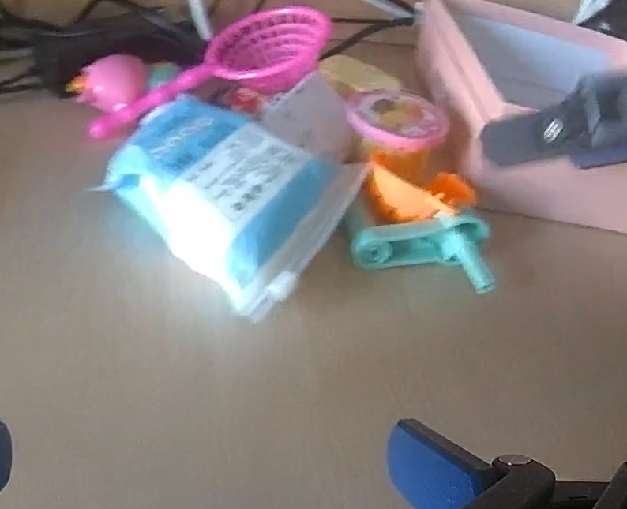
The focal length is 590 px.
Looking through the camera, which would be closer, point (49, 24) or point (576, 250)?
point (576, 250)

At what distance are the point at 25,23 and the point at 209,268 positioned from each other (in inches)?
10.79

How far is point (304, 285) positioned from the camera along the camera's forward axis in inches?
10.58

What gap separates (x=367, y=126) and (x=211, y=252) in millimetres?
116

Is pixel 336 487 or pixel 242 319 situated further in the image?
pixel 242 319

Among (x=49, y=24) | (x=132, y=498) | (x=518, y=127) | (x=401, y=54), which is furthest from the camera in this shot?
(x=401, y=54)

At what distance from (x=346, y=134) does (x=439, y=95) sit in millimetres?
98

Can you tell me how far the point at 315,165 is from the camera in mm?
263

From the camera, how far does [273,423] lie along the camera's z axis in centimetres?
21.4

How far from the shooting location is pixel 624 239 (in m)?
0.34

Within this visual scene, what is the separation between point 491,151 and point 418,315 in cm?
8.2

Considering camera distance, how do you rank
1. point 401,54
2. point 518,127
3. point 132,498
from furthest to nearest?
point 401,54, point 518,127, point 132,498

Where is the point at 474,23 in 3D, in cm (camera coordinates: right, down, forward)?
(13.5, -18.3, 44.0)

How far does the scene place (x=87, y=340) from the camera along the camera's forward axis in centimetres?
22.7

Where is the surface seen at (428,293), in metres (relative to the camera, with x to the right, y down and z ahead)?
(0.055, 0.018, 0.278)

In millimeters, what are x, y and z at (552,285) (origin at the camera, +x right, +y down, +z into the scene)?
(128, 15, 297)

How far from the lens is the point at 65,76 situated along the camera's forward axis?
13.93 inches

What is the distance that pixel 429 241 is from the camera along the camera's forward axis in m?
0.29

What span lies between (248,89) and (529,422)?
237 mm

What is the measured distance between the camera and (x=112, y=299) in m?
0.24

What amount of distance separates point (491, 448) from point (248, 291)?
0.12 metres

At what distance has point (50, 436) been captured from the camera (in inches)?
7.55
